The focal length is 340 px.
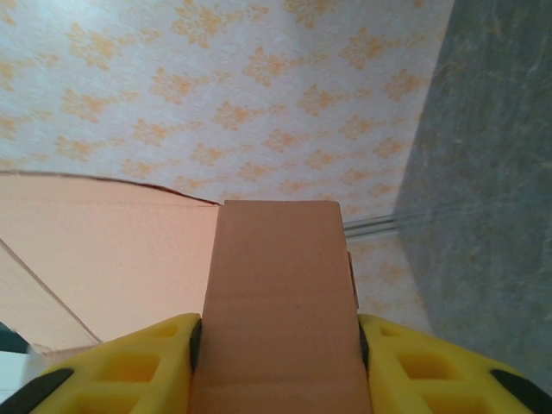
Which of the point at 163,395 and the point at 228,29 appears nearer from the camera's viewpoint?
the point at 163,395

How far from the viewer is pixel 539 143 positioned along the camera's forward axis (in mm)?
286

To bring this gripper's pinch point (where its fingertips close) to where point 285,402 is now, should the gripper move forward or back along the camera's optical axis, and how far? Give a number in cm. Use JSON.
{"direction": "back", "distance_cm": 1.7}

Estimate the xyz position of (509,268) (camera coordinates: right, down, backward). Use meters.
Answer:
(0.249, 0.070, -0.362)

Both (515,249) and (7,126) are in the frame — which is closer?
(515,249)

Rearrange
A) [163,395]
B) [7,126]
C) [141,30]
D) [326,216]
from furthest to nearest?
[7,126]
[141,30]
[326,216]
[163,395]

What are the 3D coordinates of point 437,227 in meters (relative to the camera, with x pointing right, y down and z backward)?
(0.252, 0.037, -0.535)

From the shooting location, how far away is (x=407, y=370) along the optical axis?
62 mm

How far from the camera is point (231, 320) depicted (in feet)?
0.29

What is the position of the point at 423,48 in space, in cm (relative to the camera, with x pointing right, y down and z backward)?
(18.3, -19.9, -42.7)

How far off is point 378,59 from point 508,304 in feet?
1.09

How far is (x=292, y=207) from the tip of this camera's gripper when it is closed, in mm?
39

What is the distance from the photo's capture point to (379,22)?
15.41 inches

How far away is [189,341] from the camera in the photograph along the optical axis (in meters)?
0.08

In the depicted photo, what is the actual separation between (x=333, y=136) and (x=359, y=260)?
1.226ft

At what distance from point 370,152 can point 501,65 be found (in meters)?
0.29

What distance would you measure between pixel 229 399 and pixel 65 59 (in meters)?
0.44

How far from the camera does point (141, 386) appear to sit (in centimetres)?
6.1

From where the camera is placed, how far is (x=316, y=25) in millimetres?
386

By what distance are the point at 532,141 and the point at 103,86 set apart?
1.541 feet

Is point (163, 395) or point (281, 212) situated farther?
point (281, 212)

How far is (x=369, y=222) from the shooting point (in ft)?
2.73

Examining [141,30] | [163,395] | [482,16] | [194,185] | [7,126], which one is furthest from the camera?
[194,185]

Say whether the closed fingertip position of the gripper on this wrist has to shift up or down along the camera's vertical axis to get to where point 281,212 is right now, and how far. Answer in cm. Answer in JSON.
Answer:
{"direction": "up", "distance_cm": 3.2}

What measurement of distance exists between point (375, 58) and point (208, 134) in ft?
0.85

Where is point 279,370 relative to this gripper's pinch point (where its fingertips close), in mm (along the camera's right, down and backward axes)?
(0, 5, 13)

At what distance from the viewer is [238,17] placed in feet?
1.20
